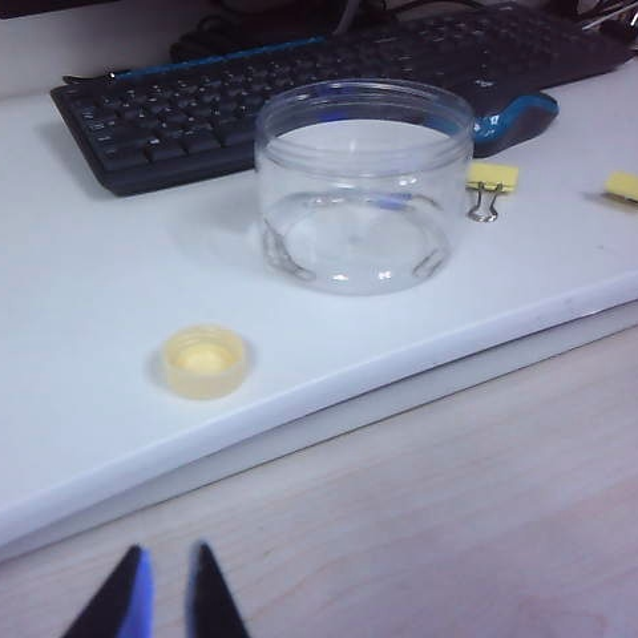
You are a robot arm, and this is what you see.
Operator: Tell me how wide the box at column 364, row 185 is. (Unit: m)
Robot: Around 0.10 meters, I'd say.
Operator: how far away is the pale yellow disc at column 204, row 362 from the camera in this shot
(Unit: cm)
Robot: Roughly 24 centimeters.
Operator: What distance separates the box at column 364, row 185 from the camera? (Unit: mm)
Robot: 258 millimeters or so.
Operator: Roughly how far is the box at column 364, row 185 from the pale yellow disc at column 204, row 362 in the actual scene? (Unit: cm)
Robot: Just about 10 centimeters.
